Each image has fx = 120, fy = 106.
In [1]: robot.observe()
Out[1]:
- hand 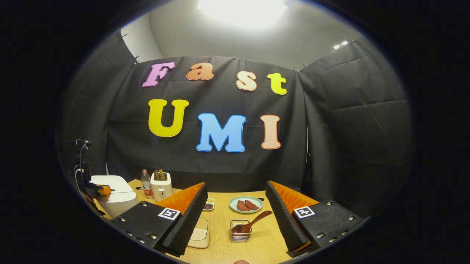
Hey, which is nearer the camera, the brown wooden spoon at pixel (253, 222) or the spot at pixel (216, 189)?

The brown wooden spoon at pixel (253, 222)

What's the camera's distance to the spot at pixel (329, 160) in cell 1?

~64.3cm

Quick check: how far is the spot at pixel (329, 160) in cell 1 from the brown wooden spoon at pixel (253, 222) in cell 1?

~72.4cm

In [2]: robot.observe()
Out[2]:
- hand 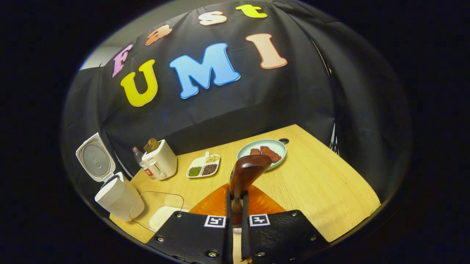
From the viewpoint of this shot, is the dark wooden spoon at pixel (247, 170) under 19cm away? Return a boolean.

True

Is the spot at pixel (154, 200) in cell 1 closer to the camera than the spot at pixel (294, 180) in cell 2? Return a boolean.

False

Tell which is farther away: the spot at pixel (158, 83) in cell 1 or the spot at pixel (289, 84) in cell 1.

The spot at pixel (289, 84) in cell 1

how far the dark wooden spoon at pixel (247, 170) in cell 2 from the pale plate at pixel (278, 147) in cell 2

~39.0cm

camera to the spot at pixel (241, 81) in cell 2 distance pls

~55.0cm

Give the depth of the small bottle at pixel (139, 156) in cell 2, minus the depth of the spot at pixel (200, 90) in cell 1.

-38.5cm

